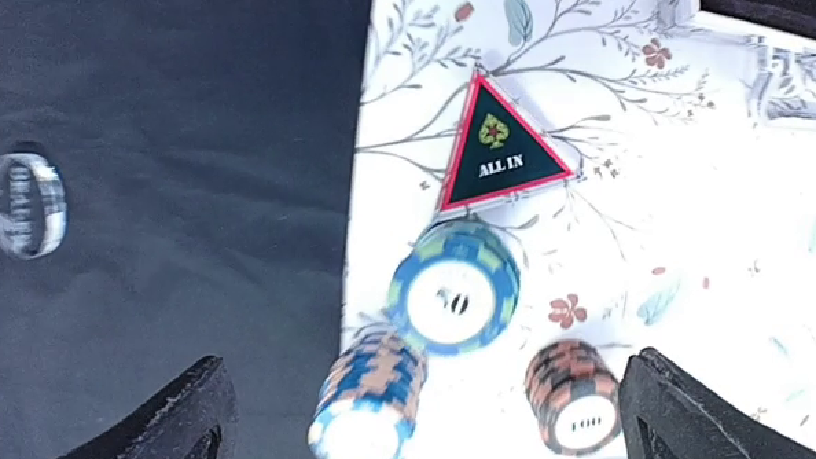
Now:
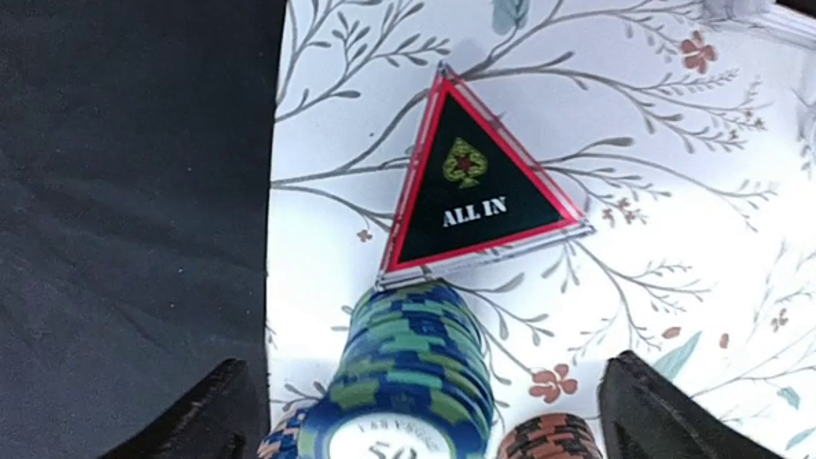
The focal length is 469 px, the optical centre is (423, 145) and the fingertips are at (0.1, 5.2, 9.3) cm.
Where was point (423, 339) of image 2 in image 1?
[470, 229]
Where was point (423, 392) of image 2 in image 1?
[474, 245]
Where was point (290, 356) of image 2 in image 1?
[362, 288]
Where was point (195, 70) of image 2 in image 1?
[303, 69]
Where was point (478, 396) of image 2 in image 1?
[509, 258]
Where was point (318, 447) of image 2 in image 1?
[402, 295]
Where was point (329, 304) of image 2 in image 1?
[398, 238]
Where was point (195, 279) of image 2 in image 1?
[294, 224]
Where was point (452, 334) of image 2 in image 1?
[489, 234]
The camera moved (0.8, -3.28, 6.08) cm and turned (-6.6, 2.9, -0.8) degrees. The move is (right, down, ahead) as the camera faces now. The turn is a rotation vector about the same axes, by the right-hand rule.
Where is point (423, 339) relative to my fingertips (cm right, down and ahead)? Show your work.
Same point in image 1: (470, 229)
Lens distortion: small
With the camera's turn undone = (470, 229) rotated by (6.6, -2.9, 0.8) degrees = (445, 174)
Parallax in y = 174 - 339 = -165 px
Pixels from centre = 174 - 145 = 29 px
Depth = (focal length * move down - pixels from centre * move ahead) / parallax = (469 * (-3.28) - 29 * 6.08) / (-165) = (-1538.32 - 176.32) / (-165) = -1714.64 / (-165) = 10.4 cm
Right of the camera ≈ 0.0 cm
Down from the camera ≈ 4.6 cm
Offset = (right, down, depth) - fingertips = (0.0, 4.6, 10.4) - (0.1, 5.2, 9.3) = (-0.1, -0.6, 1.1) cm
Is that point where the fingertips would close? maybe
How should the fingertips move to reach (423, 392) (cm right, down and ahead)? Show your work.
Same point in image 1: (474, 245)
Lens distortion: too large to triangulate
Depth by eye ≈ 8.3 cm
Right of the camera ≈ 0.0 cm
Down from the camera ≈ 4.8 cm
Offset = (right, down, depth) - fingertips = (0.0, 4.8, 8.3) - (0.1, 5.2, 9.3) = (-0.1, -0.4, -1.0) cm
Is that point where the fingertips would close? yes
